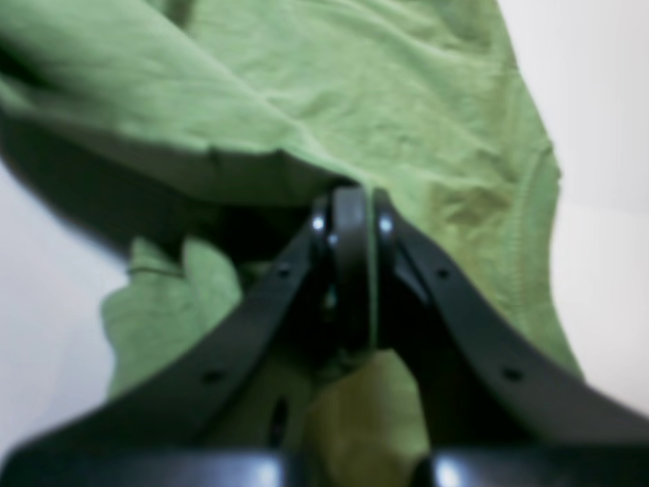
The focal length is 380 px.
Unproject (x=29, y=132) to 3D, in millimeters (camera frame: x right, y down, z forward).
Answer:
(-126, -48, 177)

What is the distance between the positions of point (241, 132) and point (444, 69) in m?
0.161

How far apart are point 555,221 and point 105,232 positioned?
249mm

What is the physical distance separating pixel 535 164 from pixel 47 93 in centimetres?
24.0

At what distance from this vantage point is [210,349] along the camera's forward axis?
0.067 meters

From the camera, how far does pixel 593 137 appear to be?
261 millimetres

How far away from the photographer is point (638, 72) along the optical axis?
0.297 metres

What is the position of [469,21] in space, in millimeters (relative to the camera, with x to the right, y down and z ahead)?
(97, -147, 243)

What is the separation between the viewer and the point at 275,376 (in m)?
0.072

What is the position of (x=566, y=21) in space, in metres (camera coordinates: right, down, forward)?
(0.199, -0.184, 0.292)

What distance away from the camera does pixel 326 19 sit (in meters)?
0.223

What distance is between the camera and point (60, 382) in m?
0.155

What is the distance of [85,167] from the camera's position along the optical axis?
177 millimetres

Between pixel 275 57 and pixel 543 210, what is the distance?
17.8 cm

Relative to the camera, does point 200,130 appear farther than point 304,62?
No

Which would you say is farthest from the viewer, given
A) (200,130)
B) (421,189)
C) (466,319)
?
(421,189)

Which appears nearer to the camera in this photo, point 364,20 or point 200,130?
point 200,130

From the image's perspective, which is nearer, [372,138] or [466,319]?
[466,319]

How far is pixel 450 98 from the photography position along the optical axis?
0.228m

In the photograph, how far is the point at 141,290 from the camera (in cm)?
14.9

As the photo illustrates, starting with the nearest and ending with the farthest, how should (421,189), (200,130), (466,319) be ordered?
(466,319)
(200,130)
(421,189)

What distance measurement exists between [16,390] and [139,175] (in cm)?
9.2

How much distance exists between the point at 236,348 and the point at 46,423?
13.1 centimetres
